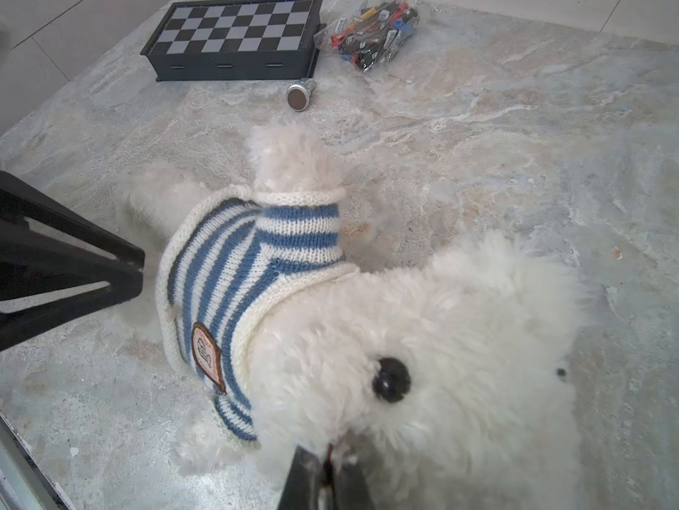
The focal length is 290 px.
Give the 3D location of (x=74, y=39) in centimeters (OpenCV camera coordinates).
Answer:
(-47.7, -36.1, 50.6)

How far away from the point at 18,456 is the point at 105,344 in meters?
0.103

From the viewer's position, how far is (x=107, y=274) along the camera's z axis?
14.1cm

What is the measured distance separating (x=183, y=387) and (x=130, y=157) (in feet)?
0.991

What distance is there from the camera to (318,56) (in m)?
0.433

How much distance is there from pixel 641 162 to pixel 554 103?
10.1 cm

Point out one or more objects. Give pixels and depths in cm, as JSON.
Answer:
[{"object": "teddy bear", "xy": [455, 336], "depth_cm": 9.3}, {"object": "shirt", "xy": [225, 269], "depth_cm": 14.2}]

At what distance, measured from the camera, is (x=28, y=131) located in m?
0.413

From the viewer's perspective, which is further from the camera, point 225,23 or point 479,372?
point 225,23

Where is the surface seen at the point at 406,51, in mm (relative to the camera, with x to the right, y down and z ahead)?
(90, -261, 423)

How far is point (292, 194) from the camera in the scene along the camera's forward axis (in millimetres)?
128

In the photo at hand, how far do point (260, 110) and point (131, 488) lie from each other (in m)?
0.402

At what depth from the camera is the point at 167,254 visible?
166mm

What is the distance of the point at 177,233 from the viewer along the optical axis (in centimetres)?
16.5

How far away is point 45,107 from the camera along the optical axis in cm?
43.7

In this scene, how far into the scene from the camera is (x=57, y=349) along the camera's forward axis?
25.5cm

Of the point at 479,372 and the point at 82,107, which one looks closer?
the point at 479,372

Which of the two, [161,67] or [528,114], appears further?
[161,67]
